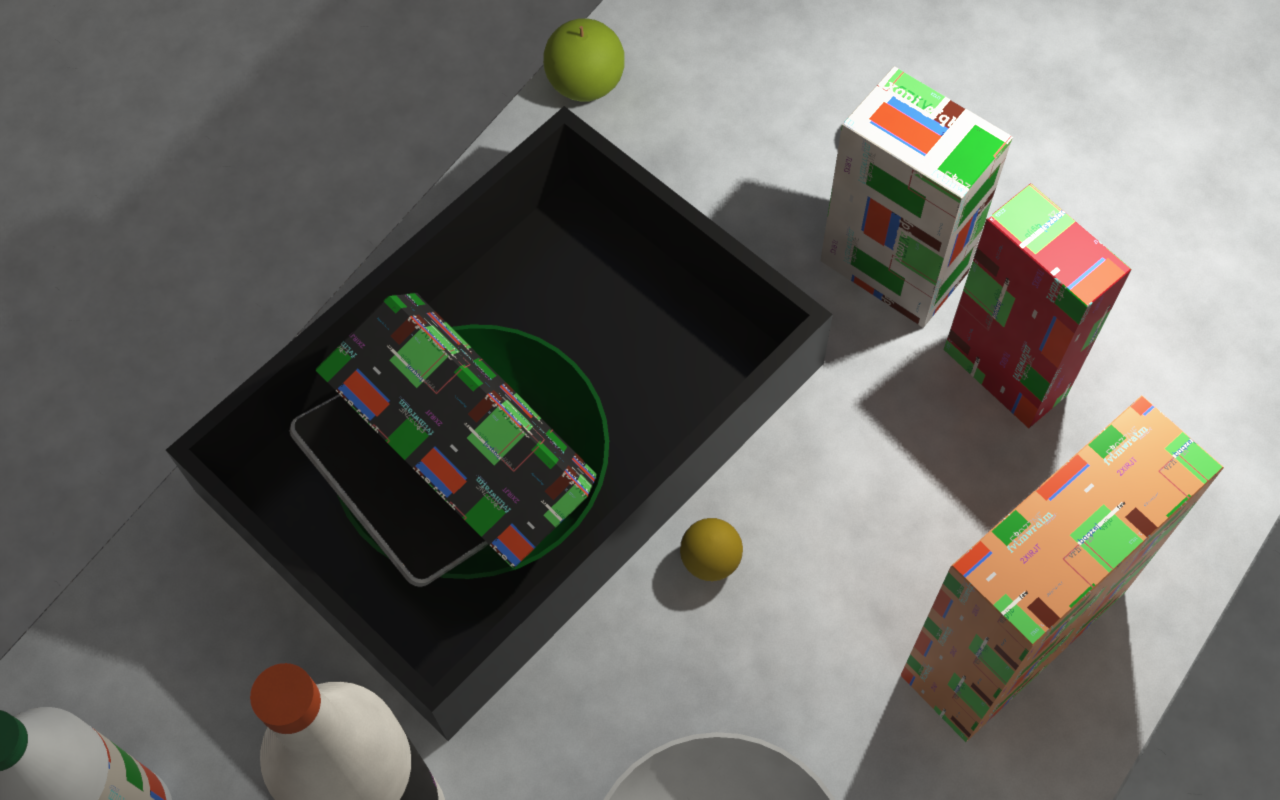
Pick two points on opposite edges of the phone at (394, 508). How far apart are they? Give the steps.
True size ≈ 14.5 cm
Endpoints: (301, 415), (453, 567)
Apparent size = √((453 − 301)² + (567 − 415)²) = 215 px
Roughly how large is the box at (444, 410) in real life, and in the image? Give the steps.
True size ≈ 17.2 cm
Endpoints: (360, 325), (557, 524)
Apparent size = √((557 − 360)² + (524 − 325)²) = 280 px
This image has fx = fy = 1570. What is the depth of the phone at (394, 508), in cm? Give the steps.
Depth = focal length × true size ÷ apparent size = 1570 × 14.5 ÷ 215 = 105.9 cm
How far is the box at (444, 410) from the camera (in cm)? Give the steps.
Depth = focal length × true size ÷ apparent size = 1570 × 17.2 ÷ 280 = 96.4 cm
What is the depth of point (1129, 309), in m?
1.161
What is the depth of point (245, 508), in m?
1.027
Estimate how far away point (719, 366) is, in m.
1.145
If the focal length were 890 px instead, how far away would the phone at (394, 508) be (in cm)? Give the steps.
Depth = focal length × true size ÷ apparent size = 890 × 14.5 ÷ 215 = 60.0 cm
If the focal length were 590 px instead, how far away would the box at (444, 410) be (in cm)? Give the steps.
Depth = focal length × true size ÷ apparent size = 590 × 17.2 ÷ 280 = 36.2 cm
